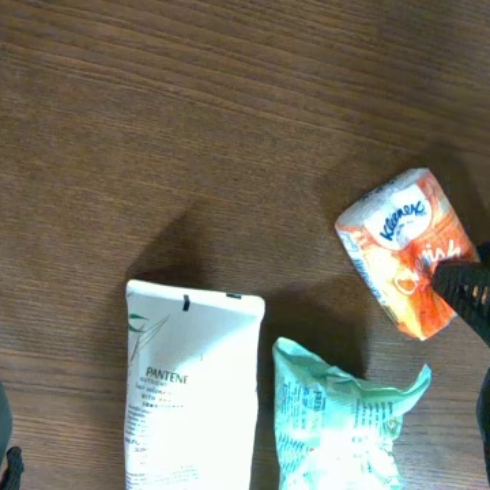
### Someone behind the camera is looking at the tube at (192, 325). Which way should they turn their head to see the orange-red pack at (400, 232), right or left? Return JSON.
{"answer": "right"}

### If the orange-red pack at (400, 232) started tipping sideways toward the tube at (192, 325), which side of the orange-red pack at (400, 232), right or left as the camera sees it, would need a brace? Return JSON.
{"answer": "left"}

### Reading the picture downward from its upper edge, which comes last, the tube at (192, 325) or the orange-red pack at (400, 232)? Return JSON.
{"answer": "the tube"}

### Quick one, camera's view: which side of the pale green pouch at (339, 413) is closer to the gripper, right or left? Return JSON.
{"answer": "left"}

